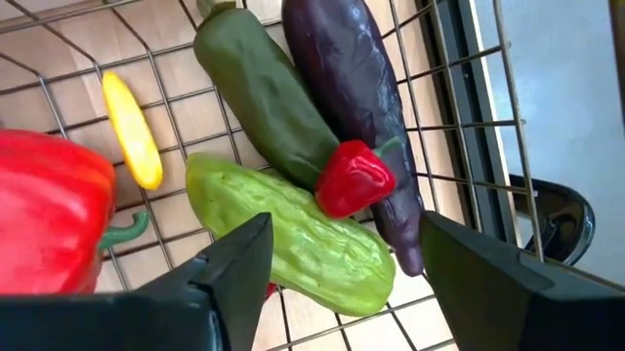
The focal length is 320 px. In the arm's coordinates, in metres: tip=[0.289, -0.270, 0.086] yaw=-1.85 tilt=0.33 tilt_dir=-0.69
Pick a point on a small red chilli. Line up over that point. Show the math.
Small red chilli: at (354, 177)
Going straight down, the gripper lands at: (321, 210)
Error right in the picture ≈ 0.012 m
Error up in the picture ≈ 0.016 m
Picture right, in the arm's axes = (cos(yaw), sin(yaw)) = (cos(-1.85), sin(-1.85)) = (-0.276, -0.961)
Picture up, in the arm's axes = (-sin(yaw), cos(yaw)) = (0.961, -0.276)
Move = error right × picture right + error up × picture up = 0.012 × (-0.276, -0.961) + 0.016 × (0.961, -0.276) = (0.012, -0.016) m
Goal = tip + move = (0.289, -0.270) + (0.012, -0.016) = (0.301, -0.286) m
Distance to move = √(0.012² + (-0.016)²) = 0.02000 m
Lined up before the move (within 0.02 m)? 0.02000 ≥ 0.02, so no
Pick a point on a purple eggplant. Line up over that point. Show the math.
Purple eggplant: at (356, 107)
Going straight down, the gripper lands at: (321, 210)
Error right in the picture ≈ 0.018 m
Error up in the picture ≈ 0.049 m
Picture right, in the arm's axes = (cos(yaw), sin(yaw)) = (cos(-1.85), sin(-1.85)) = (-0.276, -0.961)
Picture up, in the arm's axes = (-sin(yaw), cos(yaw)) = (0.961, -0.276)
Move = error right × picture right + error up × picture up = 0.018 × (-0.276, -0.961) + 0.049 × (0.961, -0.276) = (0.042, -0.031) m
Goal = tip + move = (0.289, -0.270) + (0.042, -0.031) = (0.331, -0.301) m
Distance to move = √(0.042² + (-0.031)²) = 0.052 m
Lined up before the move (within 0.02 m)? 0.052 ≥ 0.02, so no
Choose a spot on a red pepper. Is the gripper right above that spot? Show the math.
Red pepper: at (49, 219)
Going straight down, the gripper lands at: (321, 210)
Error right in the picture ≈ -0.105 m
Error up in the picture ≈ 0.001 m
Picture right, in the arm's axes = (cos(yaw), sin(yaw)) = (cos(-1.85), sin(-1.85)) = (-0.276, -0.961)
Picture up, in the arm's axes = (-sin(yaw), cos(yaw)) = (0.961, -0.276)
Move = error right × picture right + error up × picture up = -0.105 × (-0.276, -0.961) + 0.001 × (0.961, -0.276) = (0.030, 0.101) m
Goal = tip + move = (0.289, -0.270) + (0.030, 0.101) = (0.319, -0.169) m
Distance to move = √(0.030² + 0.101²) = 0.105 m
Lined up (within 0.02 m)? 0.105 ≥ 0.02, so no
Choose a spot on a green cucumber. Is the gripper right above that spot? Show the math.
Green cucumber: at (292, 229)
Going straight down, the gripper lands at: (321, 210)
Error right in the picture ≈ -0.014 m
Error up in the picture ≈ -0.008 m
Picture right, in the arm's axes = (cos(yaw), sin(yaw)) = (cos(-1.85), sin(-1.85)) = (-0.276, -0.961)
Picture up, in the arm's axes = (-sin(yaw), cos(yaw)) = (0.961, -0.276)
Move = error right × picture right + error up × picture up = -0.014 × (-0.276, -0.961) + (-0.008) × (0.961, -0.276) = (-0.004, 0.016) m
Goal = tip + move = (0.289, -0.270) + (-0.004, 0.016) = (0.285, -0.254) m
Distance to move = √((-0.004)² + 0.016²) = 0.016 m
Lined up (within 0.02 m)? 0.016 < 0.02, so yes
